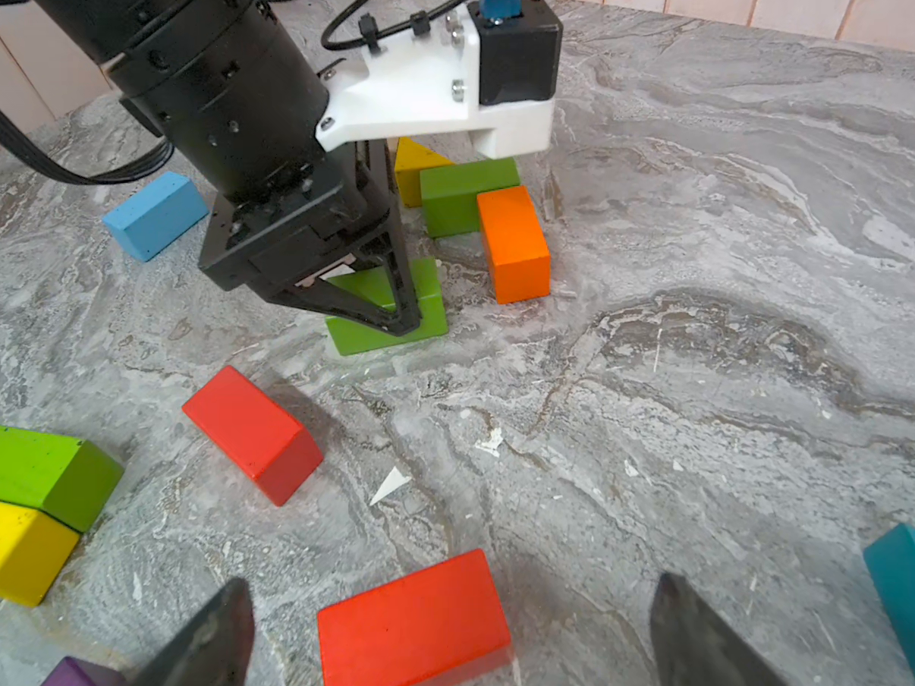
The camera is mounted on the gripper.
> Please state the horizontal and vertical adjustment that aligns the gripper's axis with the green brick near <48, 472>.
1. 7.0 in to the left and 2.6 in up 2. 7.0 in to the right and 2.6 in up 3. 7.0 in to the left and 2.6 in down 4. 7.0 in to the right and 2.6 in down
3.
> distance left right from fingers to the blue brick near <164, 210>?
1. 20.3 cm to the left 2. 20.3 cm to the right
1.
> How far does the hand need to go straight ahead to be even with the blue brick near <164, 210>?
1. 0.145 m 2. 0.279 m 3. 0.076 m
2.
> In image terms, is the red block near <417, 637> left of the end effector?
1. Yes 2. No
1.
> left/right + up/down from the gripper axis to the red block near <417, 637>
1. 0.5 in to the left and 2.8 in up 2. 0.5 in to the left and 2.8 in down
2.
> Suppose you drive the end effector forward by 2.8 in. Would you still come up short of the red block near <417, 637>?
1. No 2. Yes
1.
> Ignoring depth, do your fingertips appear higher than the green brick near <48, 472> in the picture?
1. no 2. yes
1.
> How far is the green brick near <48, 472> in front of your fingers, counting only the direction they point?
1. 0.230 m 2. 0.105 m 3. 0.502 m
2.
